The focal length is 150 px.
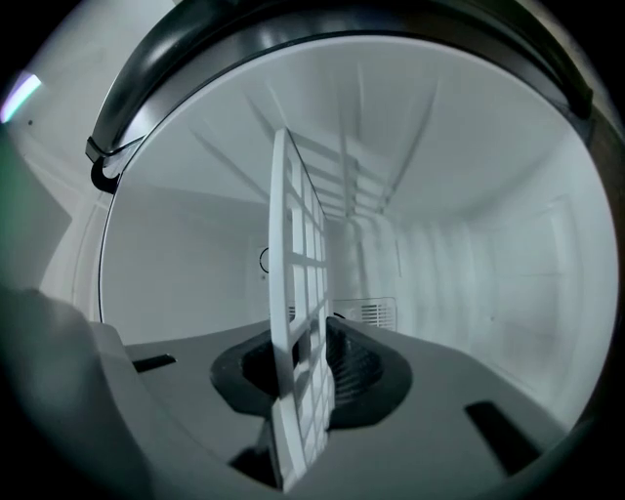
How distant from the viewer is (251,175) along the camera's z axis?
0.109 metres

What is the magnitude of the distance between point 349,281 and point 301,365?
13.8cm

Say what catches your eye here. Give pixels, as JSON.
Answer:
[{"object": "shelf", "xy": [293, 255]}]

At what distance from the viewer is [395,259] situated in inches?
7.97

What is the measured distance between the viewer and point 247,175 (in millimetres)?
108

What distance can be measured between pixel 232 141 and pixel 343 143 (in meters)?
0.069

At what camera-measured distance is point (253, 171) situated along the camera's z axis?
0.349 ft

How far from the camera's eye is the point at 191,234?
0.478 feet

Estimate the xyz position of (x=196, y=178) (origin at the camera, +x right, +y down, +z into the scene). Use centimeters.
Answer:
(-10.8, -6.3, 10.9)

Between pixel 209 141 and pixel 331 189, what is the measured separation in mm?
112

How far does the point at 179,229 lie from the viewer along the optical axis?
0.129 m

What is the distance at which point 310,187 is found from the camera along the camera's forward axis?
5.13 inches

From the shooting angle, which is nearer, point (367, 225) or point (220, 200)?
point (220, 200)

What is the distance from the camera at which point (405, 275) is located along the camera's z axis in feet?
0.646

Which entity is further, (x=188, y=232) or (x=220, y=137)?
(x=188, y=232)

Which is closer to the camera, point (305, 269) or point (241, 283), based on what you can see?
point (305, 269)

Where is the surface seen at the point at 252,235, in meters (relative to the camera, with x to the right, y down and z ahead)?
(-0.106, -0.018, 0.247)

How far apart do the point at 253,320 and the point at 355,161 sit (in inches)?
10.55
